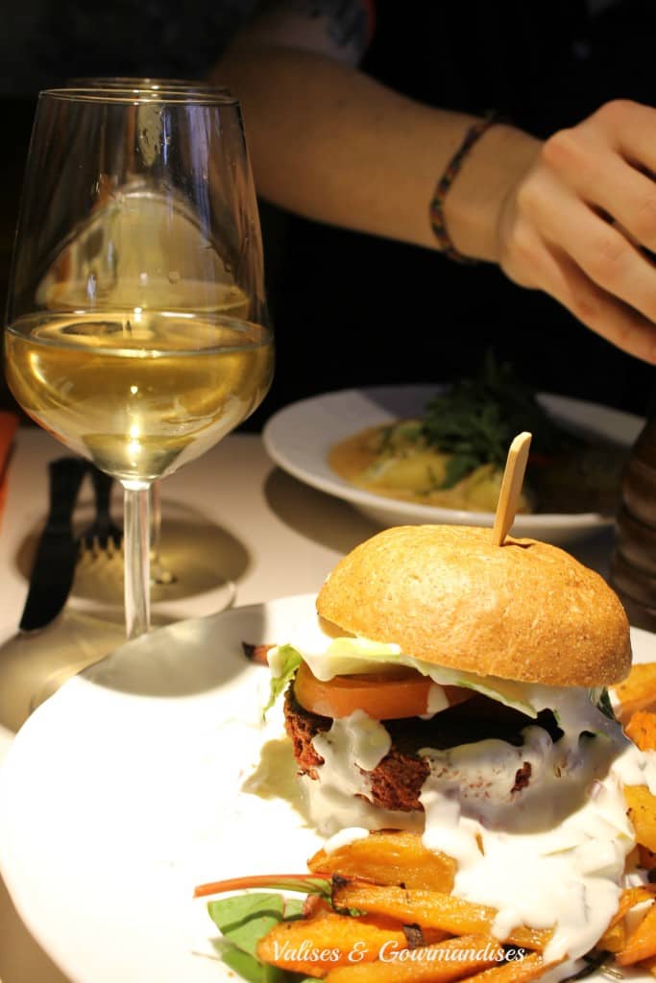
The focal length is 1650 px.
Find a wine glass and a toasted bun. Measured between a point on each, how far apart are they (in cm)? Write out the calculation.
Wine glass: at (172, 87), depth ≈ 61.5 cm
Toasted bun: at (482, 606), depth ≈ 56.0 cm
Difference in the image plane ≈ 22.0 cm
Depth difference = 61.5 - 56.0 = 5.5 cm
Total distance = √(difference in the image plane² + depth difference²) = √(22.0² + 5.5²) = 22.7 cm
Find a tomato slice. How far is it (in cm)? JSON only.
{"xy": [371, 694], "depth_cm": 56.6}
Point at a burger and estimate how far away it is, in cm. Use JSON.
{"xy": [447, 673], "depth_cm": 55.9}
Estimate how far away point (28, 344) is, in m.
0.614
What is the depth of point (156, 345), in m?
0.612
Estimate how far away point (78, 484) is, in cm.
86.9
